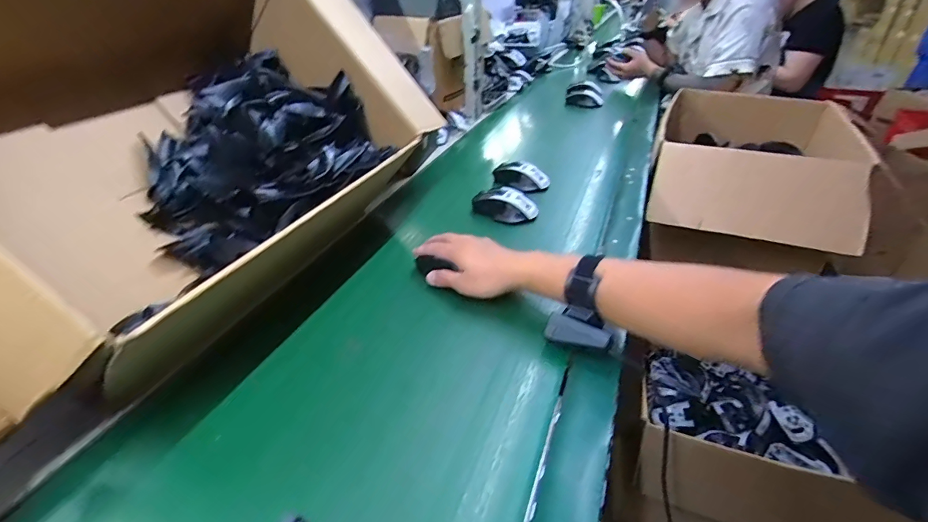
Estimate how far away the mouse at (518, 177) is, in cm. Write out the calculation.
Edge pixels: (494, 169), (550, 184)
True size ≈ 11.4 cm
Size in pixels = √((550 - 494)² + (184 - 169)²) = 58 px
Focal length ≈ 430 px
Distance from the camera = focal length × true size / size in pixels = 430 × 11.4 / 58 = 84.5 cm
